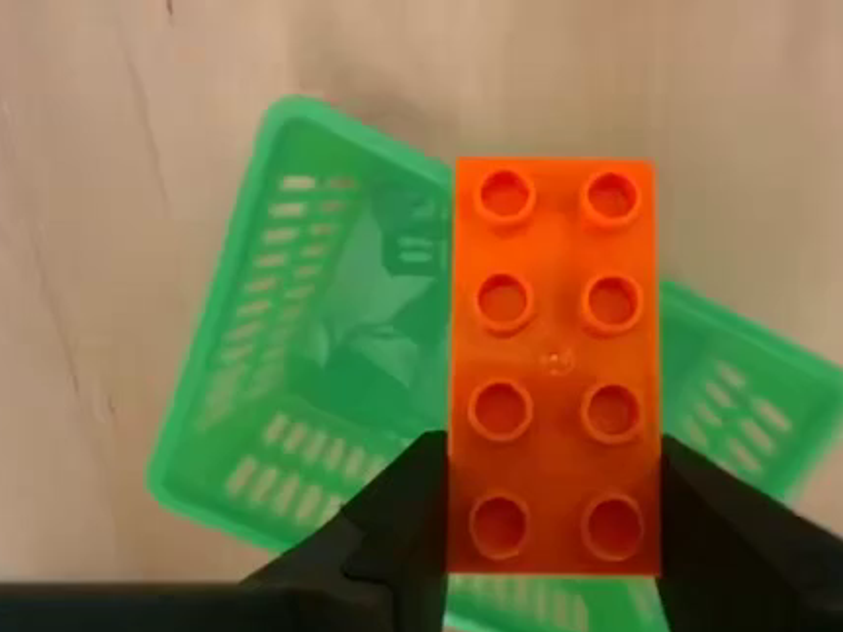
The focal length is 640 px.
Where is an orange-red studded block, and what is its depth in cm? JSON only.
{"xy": [554, 409], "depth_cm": 9.5}
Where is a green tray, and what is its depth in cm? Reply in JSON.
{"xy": [311, 392], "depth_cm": 22.1}
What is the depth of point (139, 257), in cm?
20.8
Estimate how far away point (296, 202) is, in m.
0.179
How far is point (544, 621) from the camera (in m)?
0.191
